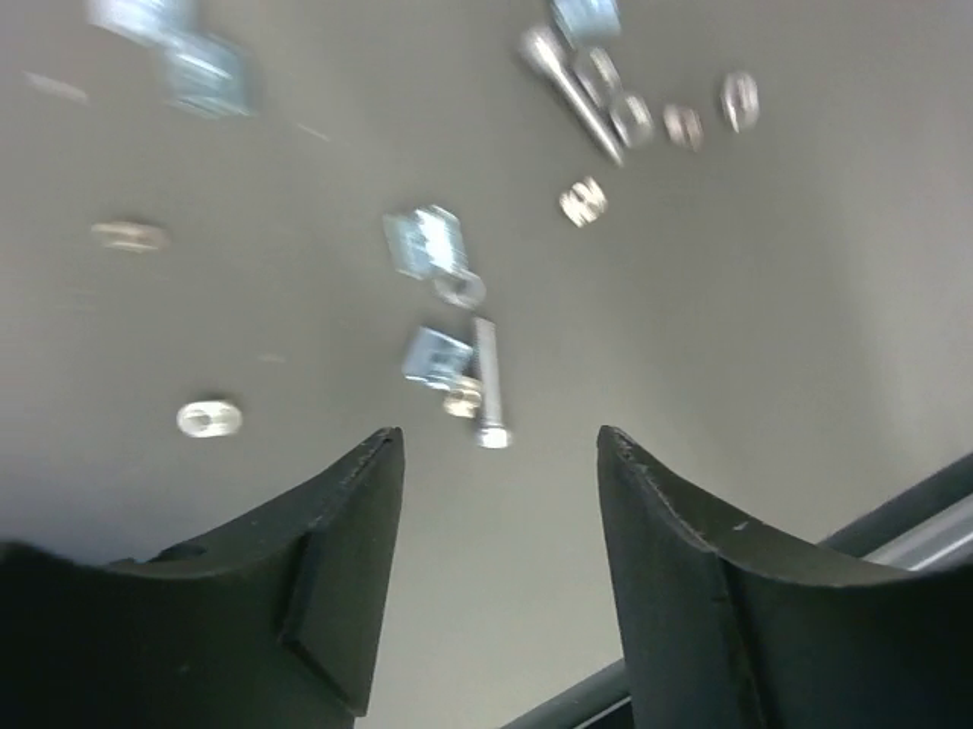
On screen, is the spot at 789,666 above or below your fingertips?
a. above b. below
b
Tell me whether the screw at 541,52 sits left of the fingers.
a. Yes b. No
b
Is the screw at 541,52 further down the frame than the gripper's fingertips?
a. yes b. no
b
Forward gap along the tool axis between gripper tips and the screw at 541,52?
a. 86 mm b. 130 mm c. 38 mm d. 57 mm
b
